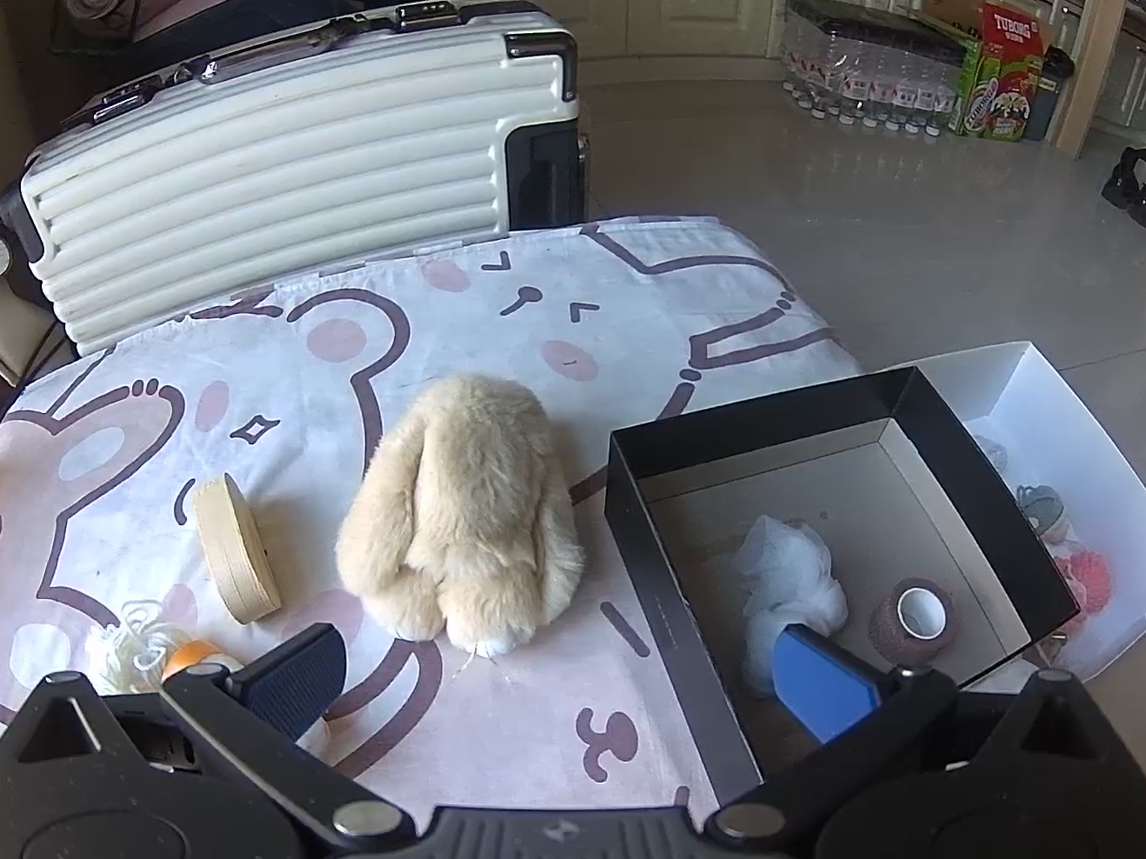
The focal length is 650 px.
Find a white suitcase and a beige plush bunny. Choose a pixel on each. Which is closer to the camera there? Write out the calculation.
White suitcase: pixel (299, 165), depth ≈ 43.3 cm
Beige plush bunny: pixel (466, 514), depth ≈ 29.6 cm
Comparison: 29.6 < 43.3
Closer: beige plush bunny
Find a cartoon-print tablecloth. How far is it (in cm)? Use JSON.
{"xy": [473, 314], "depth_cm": 48.2}
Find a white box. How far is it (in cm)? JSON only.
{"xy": [1099, 453], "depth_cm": 49.2}
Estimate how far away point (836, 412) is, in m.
0.365
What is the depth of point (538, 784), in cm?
28.3
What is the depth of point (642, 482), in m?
0.356
